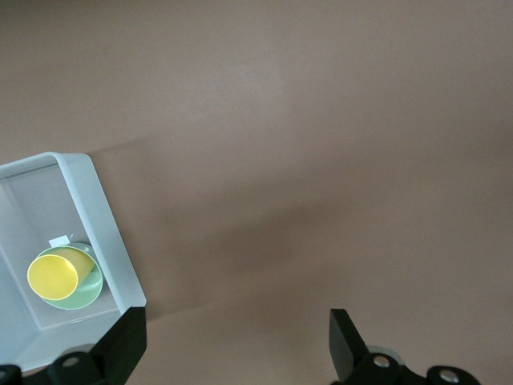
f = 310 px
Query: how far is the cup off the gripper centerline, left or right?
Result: The lateral move that lines the hand up with the cup is 293 mm left.
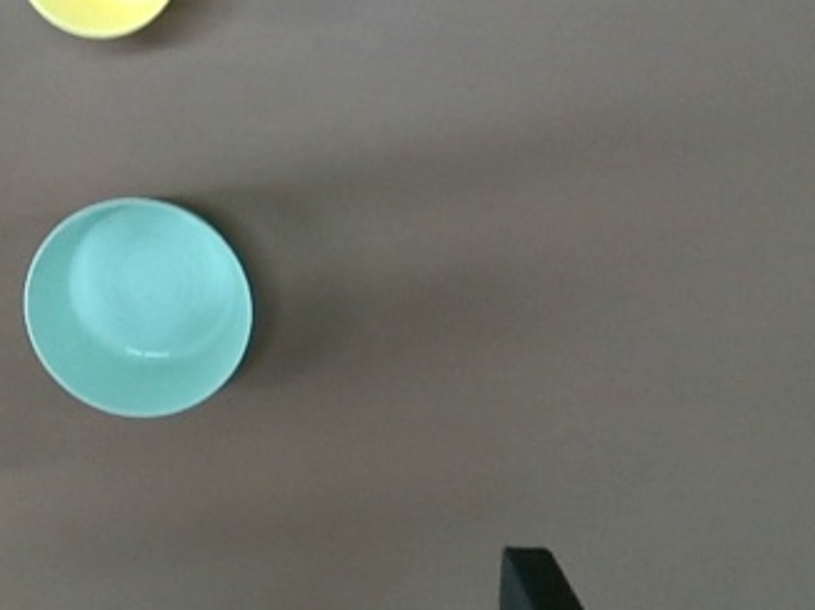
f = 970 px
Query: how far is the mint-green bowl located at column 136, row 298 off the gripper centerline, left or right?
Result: The lateral move that lines the hand up with the mint-green bowl is 72 mm left.
